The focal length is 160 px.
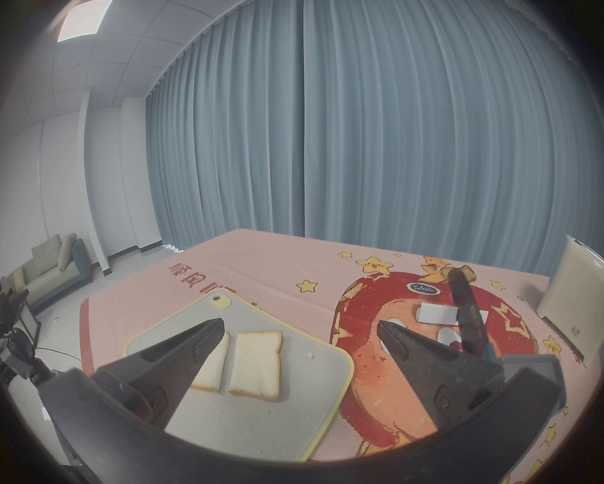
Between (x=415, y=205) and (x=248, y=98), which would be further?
(x=248, y=98)

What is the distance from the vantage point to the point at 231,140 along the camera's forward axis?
110.4cm

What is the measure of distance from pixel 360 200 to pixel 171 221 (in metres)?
2.623

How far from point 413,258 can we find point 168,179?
8.742 ft

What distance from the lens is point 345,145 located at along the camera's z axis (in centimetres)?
78.8

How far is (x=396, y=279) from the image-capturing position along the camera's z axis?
0.961 ft

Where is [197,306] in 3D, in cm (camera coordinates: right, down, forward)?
(-17.1, 10.4, 22.9)

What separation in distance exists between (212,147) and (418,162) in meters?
1.573

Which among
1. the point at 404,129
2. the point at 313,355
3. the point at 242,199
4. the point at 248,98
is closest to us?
the point at 313,355

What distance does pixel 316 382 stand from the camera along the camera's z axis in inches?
5.15

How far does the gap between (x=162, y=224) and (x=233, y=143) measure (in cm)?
230.7

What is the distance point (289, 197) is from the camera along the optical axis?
3.405ft

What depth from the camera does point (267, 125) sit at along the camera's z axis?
0.904 m

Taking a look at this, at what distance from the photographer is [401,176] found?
0.734 metres

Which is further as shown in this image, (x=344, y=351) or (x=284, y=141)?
(x=284, y=141)

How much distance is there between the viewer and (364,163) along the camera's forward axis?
0.830m

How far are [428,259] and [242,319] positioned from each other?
442mm

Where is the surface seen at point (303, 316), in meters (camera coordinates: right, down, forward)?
(0.001, 0.105, 0.222)

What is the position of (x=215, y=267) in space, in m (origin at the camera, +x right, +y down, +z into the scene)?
(-0.203, 0.058, 0.355)

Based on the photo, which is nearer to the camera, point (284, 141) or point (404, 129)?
point (404, 129)

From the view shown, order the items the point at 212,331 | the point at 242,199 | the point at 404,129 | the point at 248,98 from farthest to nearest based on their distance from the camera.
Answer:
1. the point at 242,199
2. the point at 248,98
3. the point at 404,129
4. the point at 212,331

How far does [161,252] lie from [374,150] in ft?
10.748

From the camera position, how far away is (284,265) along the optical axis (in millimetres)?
360
